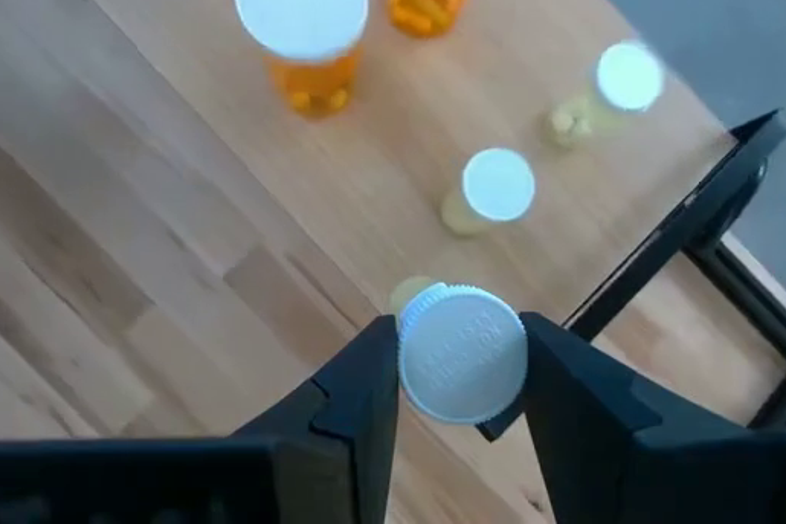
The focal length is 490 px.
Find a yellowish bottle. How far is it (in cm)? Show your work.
Pixel: (461, 353)
Edge pixels: (455, 284), (469, 425)
Apparent size = sqrt((469 - 455)^2 + (425 - 284)^2) = 142 px
Physical size: about 2.7 cm
Distance = focal length * physical size / apparent size = 490 * 2.7 / 142 = 9.3 cm
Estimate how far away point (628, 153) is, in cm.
24.7
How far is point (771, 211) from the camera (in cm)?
134.7
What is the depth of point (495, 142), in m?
0.238
